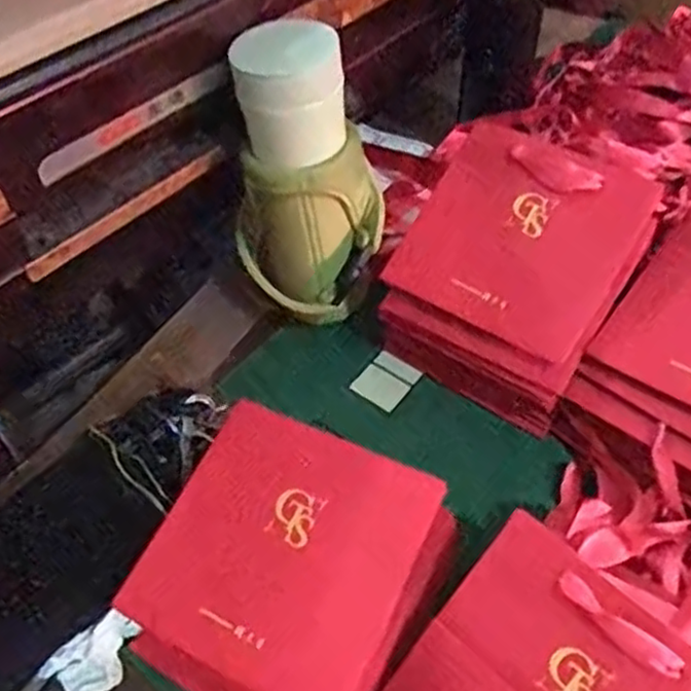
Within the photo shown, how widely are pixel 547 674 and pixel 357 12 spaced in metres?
0.453

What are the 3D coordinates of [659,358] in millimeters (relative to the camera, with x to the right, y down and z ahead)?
(197, 8, 454)

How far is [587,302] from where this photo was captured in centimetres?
47.6

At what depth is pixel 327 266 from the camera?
1.763ft

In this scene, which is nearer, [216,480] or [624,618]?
[624,618]

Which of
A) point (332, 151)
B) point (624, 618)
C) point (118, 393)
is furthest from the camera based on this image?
point (118, 393)

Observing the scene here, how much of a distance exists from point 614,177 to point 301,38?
22.1cm

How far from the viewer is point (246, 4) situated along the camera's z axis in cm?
44.9

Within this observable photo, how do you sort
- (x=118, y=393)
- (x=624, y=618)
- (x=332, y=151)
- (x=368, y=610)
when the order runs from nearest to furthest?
(x=624, y=618) < (x=368, y=610) < (x=332, y=151) < (x=118, y=393)

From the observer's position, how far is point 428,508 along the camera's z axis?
1.331 ft

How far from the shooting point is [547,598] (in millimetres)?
373

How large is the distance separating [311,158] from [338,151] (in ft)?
0.075

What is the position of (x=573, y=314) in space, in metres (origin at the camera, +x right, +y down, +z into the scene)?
(0.149, -0.021, 0.475)

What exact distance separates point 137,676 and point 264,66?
365mm

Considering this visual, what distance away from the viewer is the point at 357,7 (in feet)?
1.732

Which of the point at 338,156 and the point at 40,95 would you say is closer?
the point at 40,95

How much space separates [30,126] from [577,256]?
0.340m

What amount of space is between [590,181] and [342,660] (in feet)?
1.108

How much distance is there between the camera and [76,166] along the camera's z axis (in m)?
0.421

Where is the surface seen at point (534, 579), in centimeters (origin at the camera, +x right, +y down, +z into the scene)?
(9.8, 12.1, 37.6)

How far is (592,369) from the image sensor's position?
46.4 cm

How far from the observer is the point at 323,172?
475mm

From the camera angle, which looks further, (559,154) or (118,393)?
(118,393)
